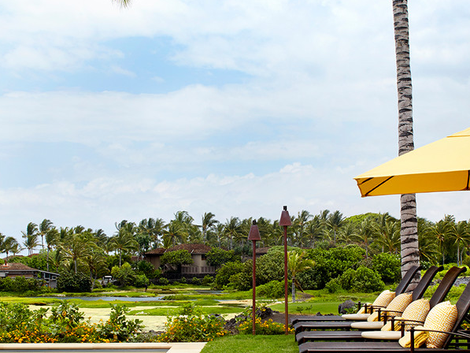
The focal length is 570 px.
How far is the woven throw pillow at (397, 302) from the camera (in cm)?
702.7
